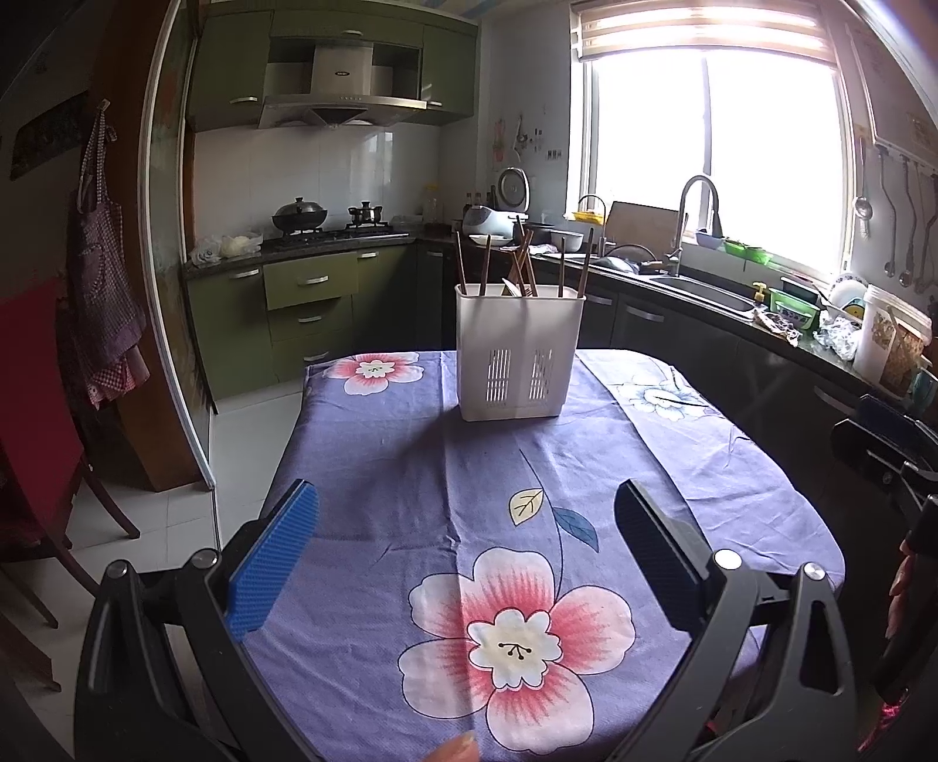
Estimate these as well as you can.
Query: Checking: how far is the white utensil holder at (516, 347) from my camera right now (centimeters)?
Result: 40.1 cm.
Query: The white utensil holder at (516, 347) width (centimeters)?
Result: 13.9 cm.
